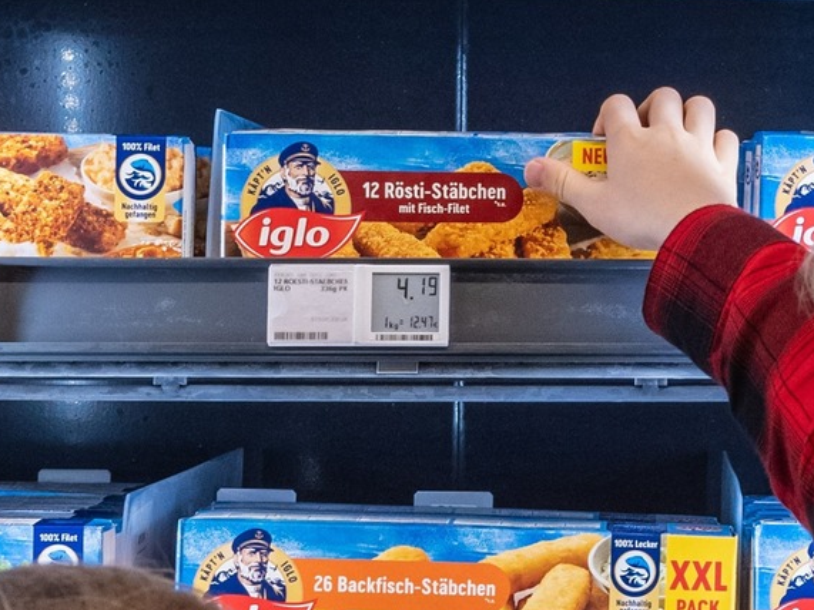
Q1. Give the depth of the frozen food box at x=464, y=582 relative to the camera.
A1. Roughly 95.3 centimetres

